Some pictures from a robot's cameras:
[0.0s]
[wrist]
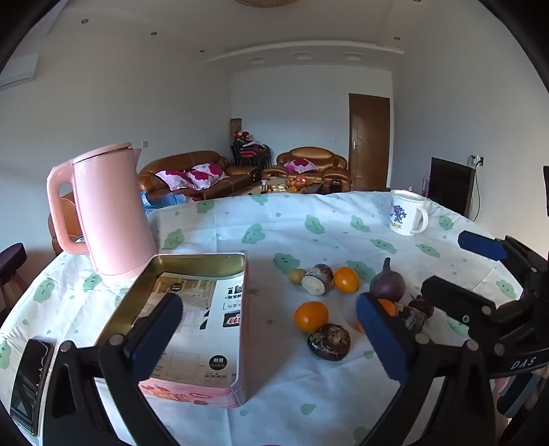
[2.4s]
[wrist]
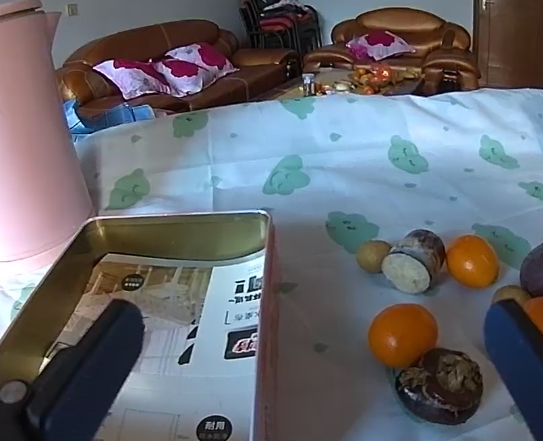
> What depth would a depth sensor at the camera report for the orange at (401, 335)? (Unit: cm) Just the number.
20.4
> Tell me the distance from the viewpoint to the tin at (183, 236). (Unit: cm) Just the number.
30.9
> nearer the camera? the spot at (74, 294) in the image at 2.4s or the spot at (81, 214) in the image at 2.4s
spot at (74, 294) in the image at 2.4s
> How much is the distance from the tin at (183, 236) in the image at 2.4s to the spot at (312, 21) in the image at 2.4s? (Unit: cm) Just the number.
428.8
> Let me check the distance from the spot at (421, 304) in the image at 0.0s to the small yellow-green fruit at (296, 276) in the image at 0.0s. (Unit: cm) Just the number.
17.9
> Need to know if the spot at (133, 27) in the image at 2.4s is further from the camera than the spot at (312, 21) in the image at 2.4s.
No
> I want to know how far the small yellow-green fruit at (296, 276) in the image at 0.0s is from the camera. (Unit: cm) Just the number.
29.3
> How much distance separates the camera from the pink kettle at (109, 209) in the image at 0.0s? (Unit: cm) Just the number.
26.2
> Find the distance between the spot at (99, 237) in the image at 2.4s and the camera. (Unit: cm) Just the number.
31.2
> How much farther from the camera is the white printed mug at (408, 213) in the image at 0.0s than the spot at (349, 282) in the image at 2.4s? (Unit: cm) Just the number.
12.6
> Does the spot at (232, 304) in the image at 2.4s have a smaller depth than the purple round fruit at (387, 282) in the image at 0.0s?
No
